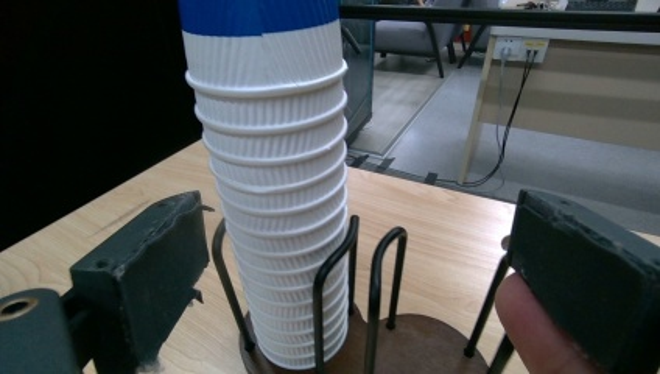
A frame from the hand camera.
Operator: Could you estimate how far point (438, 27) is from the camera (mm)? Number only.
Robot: 3002
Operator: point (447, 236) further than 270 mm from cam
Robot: Yes
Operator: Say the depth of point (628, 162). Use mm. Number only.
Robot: 1779
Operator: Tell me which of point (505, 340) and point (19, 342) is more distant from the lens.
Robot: point (505, 340)
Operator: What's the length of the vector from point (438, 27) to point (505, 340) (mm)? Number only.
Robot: 3329
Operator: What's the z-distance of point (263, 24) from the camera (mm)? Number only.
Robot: 129
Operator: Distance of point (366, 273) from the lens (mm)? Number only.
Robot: 355
